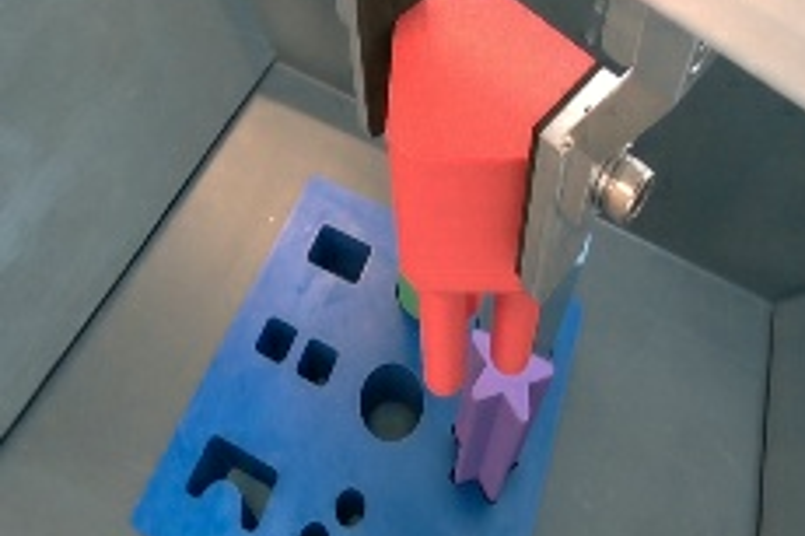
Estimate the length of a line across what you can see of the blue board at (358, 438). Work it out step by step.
True size ~ 22.4 cm
Opposite edges: (215, 363), (531, 530)
Size in pixels = sqrt((531 - 215)**2 + (530 - 363)**2) = 357 px
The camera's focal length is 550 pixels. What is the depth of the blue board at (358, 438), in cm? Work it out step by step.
Depth = focal length * true size / size in pixels = 550 * 22.4 / 357 = 34.5 cm
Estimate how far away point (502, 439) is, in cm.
28.9
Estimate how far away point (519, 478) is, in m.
0.35
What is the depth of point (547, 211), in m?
0.12
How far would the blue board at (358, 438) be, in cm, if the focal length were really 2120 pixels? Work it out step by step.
Depth = focal length * true size / size in pixels = 2120 * 22.4 / 357 = 133.0 cm
